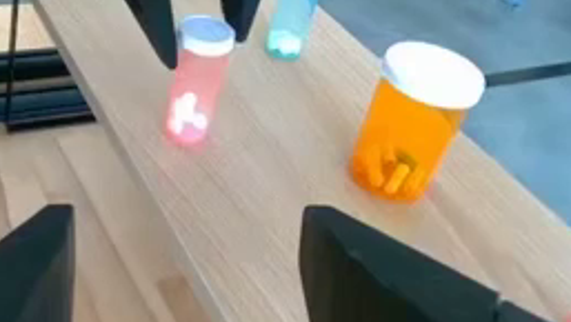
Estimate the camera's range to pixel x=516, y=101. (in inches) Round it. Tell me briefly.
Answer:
Roughly 101 inches.
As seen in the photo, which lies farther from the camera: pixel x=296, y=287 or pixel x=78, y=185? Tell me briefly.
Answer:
My answer is pixel x=78, y=185.
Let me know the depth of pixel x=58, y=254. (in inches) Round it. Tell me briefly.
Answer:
3 inches or so.
